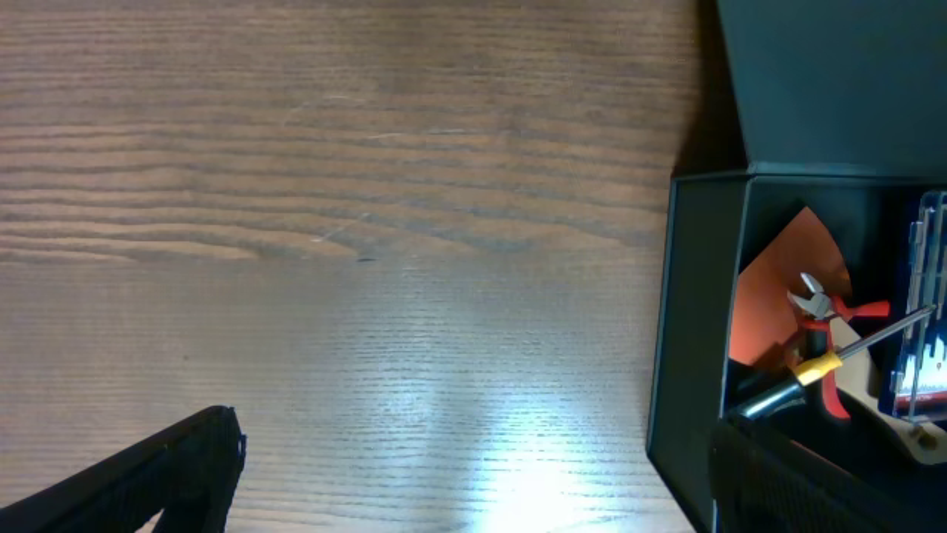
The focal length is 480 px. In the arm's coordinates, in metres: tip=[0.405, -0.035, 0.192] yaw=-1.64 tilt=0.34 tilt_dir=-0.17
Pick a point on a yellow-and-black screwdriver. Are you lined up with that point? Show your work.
Yellow-and-black screwdriver: pixel (761, 406)
Spot straight below the gripper: (463, 284)
Offset right in the picture ≈ 0.171 m
Offset up in the picture ≈ -0.063 m
Picture right, in the arm's axes = (cos(yaw), sin(yaw)) = (cos(-1.64), sin(-1.64)) = (-0.069, -0.998)
Picture up, in the arm's axes = (-sin(yaw), cos(yaw)) = (0.998, -0.069)
Move = offset right × picture right + offset up × picture up = 0.171 × (-0.069, -0.998) + (-0.063) × (0.998, -0.069) = (-0.075, -0.166) m
Goal = tip + move = (0.405, -0.035) + (-0.075, -0.166) = (0.330, -0.201) m
Distance to move = √((-0.075)² + (-0.166)²) = 0.182 m
Lined up (within 0.02 m)? 0.182 ≥ 0.02, so no
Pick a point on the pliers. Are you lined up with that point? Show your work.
Pliers: pixel (823, 305)
Spot straight below the gripper: (463, 284)
Offset right in the picture ≈ 0.198 m
Offset up in the picture ≈ -0.004 m
Picture right, in the arm's axes = (cos(yaw), sin(yaw)) = (cos(-1.64), sin(-1.64)) = (-0.069, -0.998)
Picture up, in the arm's axes = (-sin(yaw), cos(yaw)) = (0.998, -0.069)
Move = offset right × picture right + offset up × picture up = 0.198 × (-0.069, -0.998) + (-0.004) × (0.998, -0.069) = (-0.018, -0.197) m
Goal = tip + move = (0.405, -0.035) + (-0.018, -0.197) = (0.387, -0.232) m
Distance to move = √((-0.018)² + (-0.197)²) = 0.198 m
Lined up (within 0.02 m)? 0.198 ≥ 0.02, so no
